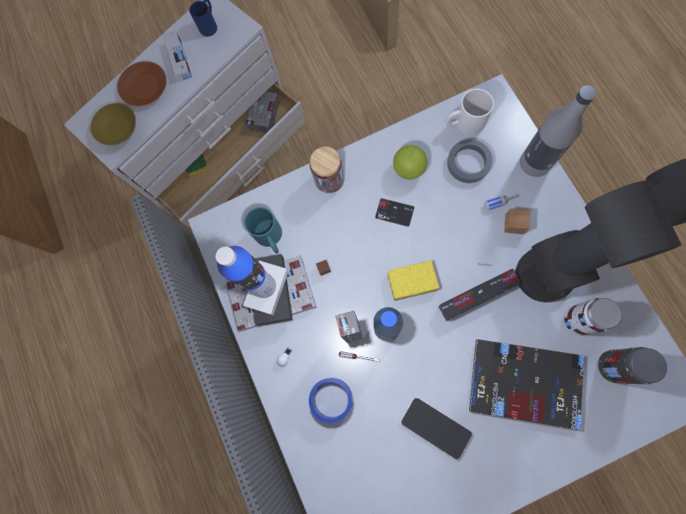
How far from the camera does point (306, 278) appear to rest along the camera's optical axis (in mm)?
1117

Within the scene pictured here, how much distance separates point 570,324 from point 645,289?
1.098 m

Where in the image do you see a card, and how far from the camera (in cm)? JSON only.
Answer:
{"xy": [394, 212], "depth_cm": 116.5}

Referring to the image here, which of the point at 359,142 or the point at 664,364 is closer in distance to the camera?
the point at 664,364

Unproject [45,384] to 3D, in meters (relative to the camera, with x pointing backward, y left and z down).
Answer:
(-1.970, 1.218, 0.522)

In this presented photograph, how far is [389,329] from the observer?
0.940m

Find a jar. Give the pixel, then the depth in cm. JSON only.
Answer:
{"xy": [327, 170], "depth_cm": 107.9}

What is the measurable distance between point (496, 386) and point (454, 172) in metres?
0.501

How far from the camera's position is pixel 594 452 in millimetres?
1012

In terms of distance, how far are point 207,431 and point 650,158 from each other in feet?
6.988

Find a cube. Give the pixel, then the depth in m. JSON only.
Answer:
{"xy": [517, 221], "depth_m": 1.093}

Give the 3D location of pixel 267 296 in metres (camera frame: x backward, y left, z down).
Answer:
(-1.039, 0.164, 0.086)

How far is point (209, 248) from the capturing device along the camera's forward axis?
1177mm

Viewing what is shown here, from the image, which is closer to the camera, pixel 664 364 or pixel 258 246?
pixel 664 364

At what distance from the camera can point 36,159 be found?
7.277 ft

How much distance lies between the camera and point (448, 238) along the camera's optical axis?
1142 millimetres

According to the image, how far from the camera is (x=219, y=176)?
2.009m

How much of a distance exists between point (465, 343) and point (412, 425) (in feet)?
0.700

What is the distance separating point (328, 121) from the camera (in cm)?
216.0

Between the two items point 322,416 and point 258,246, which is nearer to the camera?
point 322,416
